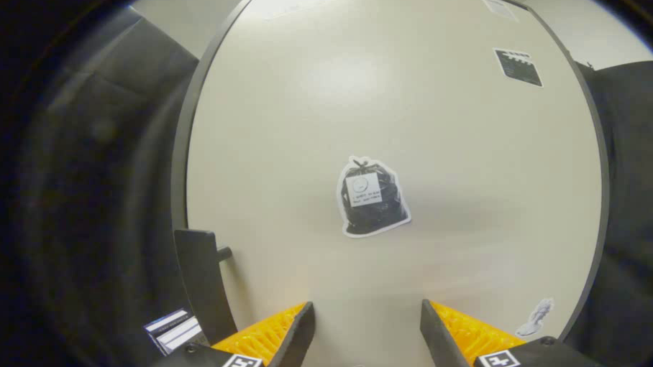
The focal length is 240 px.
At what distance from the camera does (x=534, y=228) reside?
0.115m

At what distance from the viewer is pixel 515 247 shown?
0.117 m

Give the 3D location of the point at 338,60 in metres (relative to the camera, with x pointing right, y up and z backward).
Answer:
(0.004, 0.108, -0.158)

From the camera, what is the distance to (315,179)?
0.485ft

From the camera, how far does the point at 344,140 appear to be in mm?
148

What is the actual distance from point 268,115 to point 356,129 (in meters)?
0.064

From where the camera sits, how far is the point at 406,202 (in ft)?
0.445

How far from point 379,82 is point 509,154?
0.108 metres

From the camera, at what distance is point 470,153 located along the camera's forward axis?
13.2 centimetres

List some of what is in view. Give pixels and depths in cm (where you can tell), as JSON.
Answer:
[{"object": "shoe cabinet door", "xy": [409, 108], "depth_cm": 14.3}, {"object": "black label", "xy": [518, 67]}]

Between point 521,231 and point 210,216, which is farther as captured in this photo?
point 210,216

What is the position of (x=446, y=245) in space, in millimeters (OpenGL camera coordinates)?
(74, -44, -127)

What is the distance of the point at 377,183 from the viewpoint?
0.140 m

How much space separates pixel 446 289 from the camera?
0.404ft

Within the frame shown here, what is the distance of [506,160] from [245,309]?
0.745 ft

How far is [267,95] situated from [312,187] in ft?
0.293
